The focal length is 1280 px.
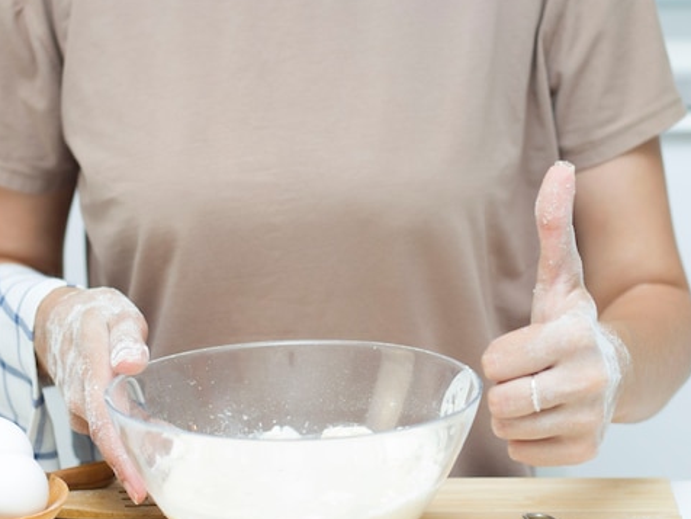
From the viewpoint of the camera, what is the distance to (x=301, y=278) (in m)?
1.03

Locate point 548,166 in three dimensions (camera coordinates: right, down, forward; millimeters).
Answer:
(170, -78, 1077)

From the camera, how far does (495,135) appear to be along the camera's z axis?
1.04 meters

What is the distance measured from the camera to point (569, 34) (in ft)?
3.43

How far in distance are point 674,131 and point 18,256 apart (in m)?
0.82

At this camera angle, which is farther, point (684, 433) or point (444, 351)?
point (684, 433)

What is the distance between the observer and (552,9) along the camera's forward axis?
1042 millimetres

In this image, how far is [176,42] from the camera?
1.04m

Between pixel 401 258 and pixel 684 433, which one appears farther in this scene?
pixel 684 433

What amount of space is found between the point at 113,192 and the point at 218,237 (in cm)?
9

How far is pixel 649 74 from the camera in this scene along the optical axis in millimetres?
1044

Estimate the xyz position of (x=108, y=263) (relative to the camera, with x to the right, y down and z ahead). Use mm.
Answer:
(-201, 4, 1080)

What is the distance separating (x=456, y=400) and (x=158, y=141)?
1.22 ft

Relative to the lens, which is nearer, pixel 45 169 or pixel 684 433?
pixel 45 169

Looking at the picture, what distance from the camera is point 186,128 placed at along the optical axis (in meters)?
1.02

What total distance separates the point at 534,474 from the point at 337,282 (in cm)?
28

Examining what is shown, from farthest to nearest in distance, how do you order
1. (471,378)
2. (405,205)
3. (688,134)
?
(688,134) → (405,205) → (471,378)

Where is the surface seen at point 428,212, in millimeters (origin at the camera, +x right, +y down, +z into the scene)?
(66, -37, 1015)

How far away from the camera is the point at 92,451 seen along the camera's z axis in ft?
3.55

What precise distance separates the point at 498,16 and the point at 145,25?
11.3 inches

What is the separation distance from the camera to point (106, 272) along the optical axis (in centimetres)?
109

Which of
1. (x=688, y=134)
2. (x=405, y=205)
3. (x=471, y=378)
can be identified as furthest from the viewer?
(x=688, y=134)

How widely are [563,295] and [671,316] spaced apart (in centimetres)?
21
